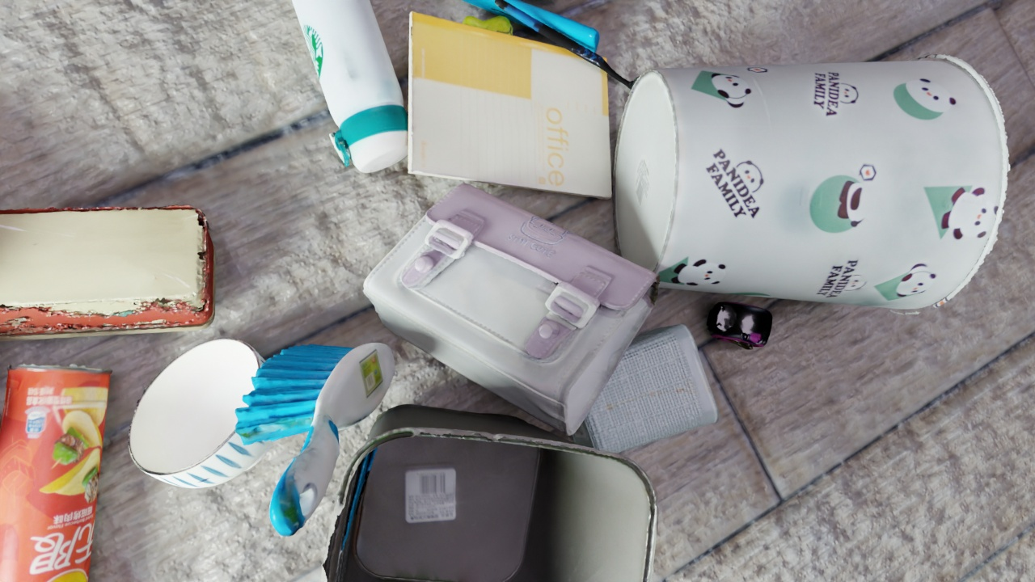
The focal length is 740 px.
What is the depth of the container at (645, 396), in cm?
65.7
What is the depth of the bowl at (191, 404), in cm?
57.8
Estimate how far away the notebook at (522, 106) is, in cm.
67.8
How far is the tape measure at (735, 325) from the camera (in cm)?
70.5
